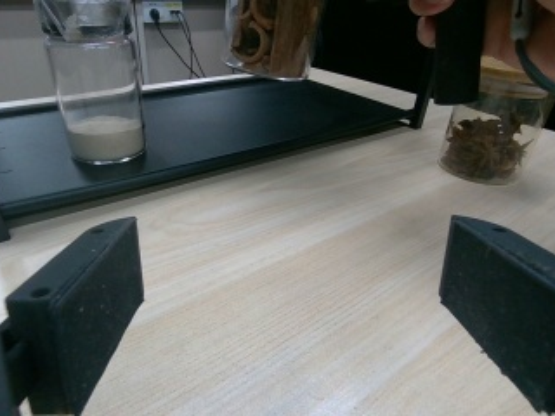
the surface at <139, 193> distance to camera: 10 inches
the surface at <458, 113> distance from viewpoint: 12 inches
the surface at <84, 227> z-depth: 9 inches
